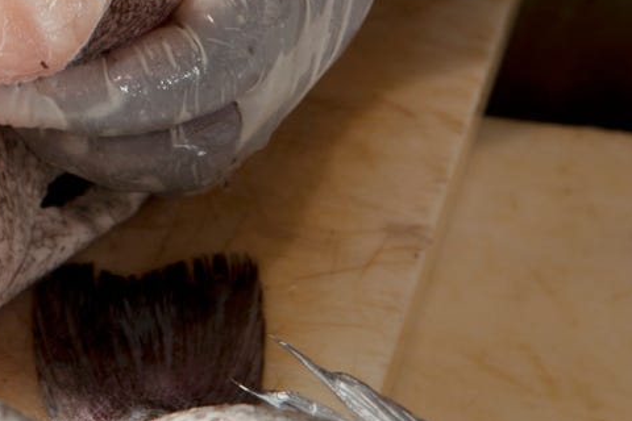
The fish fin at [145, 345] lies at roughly 613 mm from the camera.
